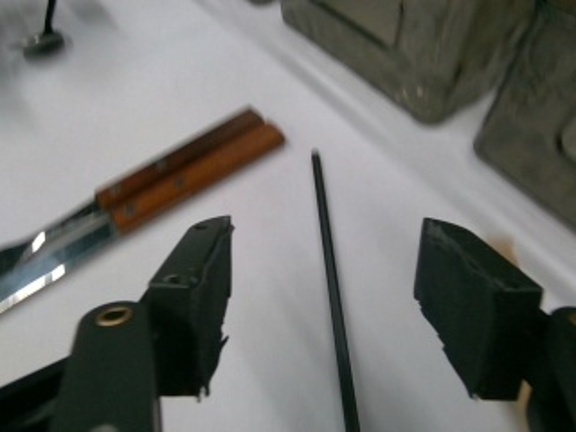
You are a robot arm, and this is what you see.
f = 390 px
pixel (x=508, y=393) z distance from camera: 0.07 m
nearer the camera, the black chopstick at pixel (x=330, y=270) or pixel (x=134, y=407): pixel (x=134, y=407)
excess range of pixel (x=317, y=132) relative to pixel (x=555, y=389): 0.16 m
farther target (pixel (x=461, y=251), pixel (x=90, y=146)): pixel (x=90, y=146)
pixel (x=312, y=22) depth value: 0.25 m
